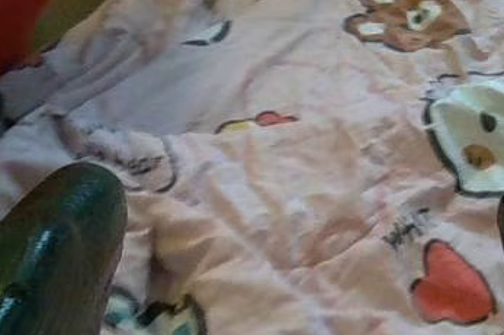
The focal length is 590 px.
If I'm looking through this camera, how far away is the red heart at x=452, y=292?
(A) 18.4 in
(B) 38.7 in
(A) 18.4 in
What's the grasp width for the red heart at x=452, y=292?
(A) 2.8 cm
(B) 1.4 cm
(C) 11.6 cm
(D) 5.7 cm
(D) 5.7 cm
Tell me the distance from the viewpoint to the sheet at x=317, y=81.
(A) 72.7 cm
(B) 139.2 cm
(A) 72.7 cm
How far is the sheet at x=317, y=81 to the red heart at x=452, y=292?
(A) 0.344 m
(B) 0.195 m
(A) 0.344 m
